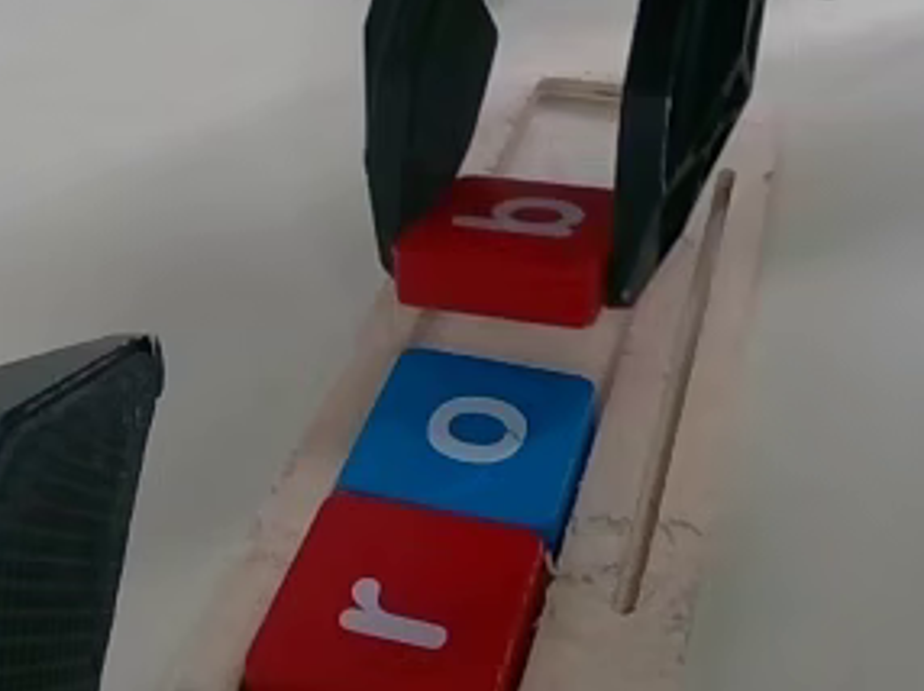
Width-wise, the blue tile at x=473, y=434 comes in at 3.2 centimetres.
